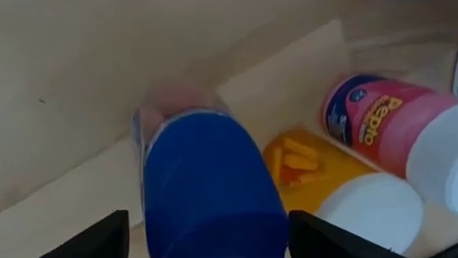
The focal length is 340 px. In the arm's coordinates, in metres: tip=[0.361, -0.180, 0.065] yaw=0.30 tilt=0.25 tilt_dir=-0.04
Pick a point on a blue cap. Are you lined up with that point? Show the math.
Blue cap: pixel (215, 213)
Going straight down, the gripper lands at: (213, 227)
Error right in the image ~ -0.007 m
Error up in the image ~ 0.019 m
Image right, in the arm's axes = (cos(yaw), sin(yaw)) = (cos(0.30), sin(0.30)) = (0.955, 0.296)
Image up, in the arm's axes = (-sin(yaw), cos(yaw)) = (-0.296, 0.955)
Move = error right * image right + error up * image up = -0.007 * (0.955, 0.296) + 0.019 * (-0.296, 0.955) = (-0.012, 0.016) m
Goal = tip + move = (0.361, -0.180) + (-0.012, 0.016) = (0.349, -0.164) m
Length of the move = sqrt((-0.012)**2 + 0.016**2) = 0.02000 m
Lined up (within 0.02 m)? 0.02000 >= 0.02, so no
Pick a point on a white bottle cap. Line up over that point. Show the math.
White bottle cap: pixel (374, 207)
Going straight down, the gripper lands at: (213, 227)
Error right in the image ~ 0.063 m
Error up in the image ~ -0.003 m
Image right, in the arm's axes = (cos(yaw), sin(yaw)) = (cos(0.30), sin(0.30)) = (0.955, 0.296)
Image up, in the arm's axes = (-sin(yaw), cos(yaw)) = (-0.296, 0.955)
Move = error right * image right + error up * image up = 0.063 * (0.955, 0.296) + (-0.003) * (-0.296, 0.955) = (0.061, 0.016) m
Goal = tip + move = (0.361, -0.180) + (0.061, 0.016) = (0.422, -0.164) m
Length of the move = sqrt(0.061**2 + 0.016**2) = 0.063 m
Lined up to begin with (within 0.02 m)? 0.063 >= 0.02, so no
